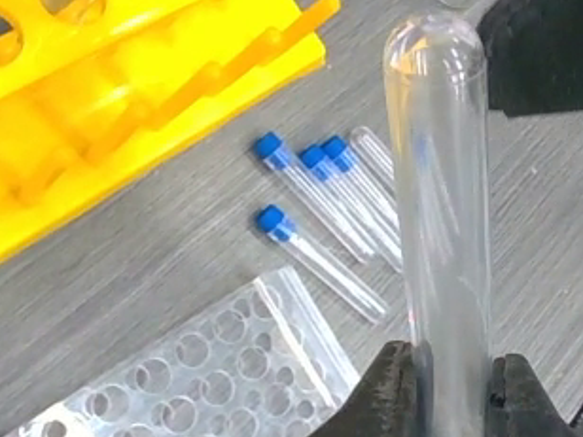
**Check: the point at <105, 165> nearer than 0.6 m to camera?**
yes

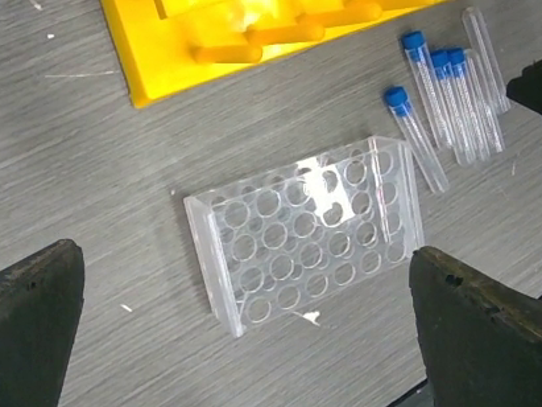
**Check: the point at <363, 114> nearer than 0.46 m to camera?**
yes

